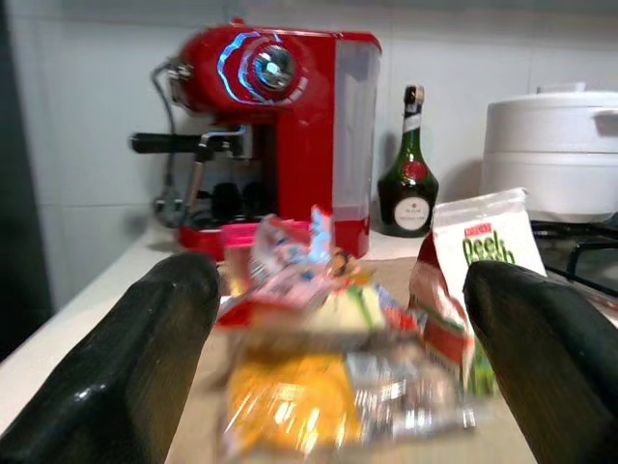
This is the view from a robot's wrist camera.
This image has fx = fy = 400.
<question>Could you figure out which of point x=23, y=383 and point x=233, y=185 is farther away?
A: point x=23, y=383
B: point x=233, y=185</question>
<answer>B: point x=233, y=185</answer>
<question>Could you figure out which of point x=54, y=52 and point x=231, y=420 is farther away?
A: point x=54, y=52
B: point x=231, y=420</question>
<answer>A: point x=54, y=52</answer>
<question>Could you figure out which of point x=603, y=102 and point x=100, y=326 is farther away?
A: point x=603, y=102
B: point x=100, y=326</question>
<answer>A: point x=603, y=102</answer>
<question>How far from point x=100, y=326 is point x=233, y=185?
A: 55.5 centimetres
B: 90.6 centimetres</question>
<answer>A: 55.5 centimetres</answer>
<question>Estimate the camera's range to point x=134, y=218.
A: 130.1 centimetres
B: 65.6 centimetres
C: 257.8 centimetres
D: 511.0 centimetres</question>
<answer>B: 65.6 centimetres</answer>
